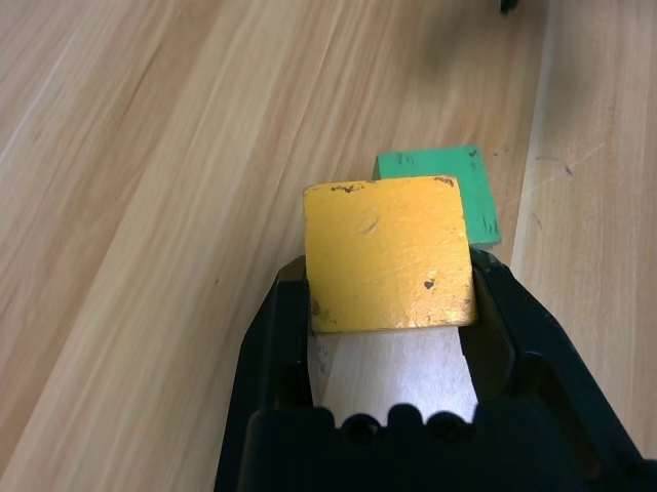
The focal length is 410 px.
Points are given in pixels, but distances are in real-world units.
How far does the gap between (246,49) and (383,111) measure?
0.10 meters

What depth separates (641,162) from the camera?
9.60 inches

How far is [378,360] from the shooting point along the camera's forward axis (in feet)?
0.69

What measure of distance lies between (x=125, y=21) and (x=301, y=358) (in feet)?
0.97

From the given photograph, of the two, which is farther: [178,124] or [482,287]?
[178,124]

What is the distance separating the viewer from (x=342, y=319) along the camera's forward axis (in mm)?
105

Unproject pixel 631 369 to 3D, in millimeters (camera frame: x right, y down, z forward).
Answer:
(158, 63, 209)

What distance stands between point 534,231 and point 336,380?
141 millimetres

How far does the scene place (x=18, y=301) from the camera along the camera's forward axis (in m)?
0.22

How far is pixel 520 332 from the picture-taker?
0.275ft

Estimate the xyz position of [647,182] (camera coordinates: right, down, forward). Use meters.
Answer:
(0.191, -0.039, 0.240)

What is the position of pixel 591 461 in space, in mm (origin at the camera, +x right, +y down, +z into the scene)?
(42, 34, 64)

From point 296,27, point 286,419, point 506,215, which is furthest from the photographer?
point 296,27

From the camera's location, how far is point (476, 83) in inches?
10.32

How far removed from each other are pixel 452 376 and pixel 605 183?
0.15 meters

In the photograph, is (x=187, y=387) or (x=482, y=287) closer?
(x=482, y=287)

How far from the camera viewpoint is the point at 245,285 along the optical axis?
22.2 cm

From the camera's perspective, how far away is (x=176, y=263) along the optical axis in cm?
22.5

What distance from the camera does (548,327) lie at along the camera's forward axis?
0.09 metres

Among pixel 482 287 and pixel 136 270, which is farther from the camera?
pixel 136 270

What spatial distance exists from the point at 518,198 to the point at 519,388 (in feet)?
0.59

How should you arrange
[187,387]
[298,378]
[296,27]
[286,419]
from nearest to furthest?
[286,419], [298,378], [187,387], [296,27]

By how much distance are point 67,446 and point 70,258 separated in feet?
0.32
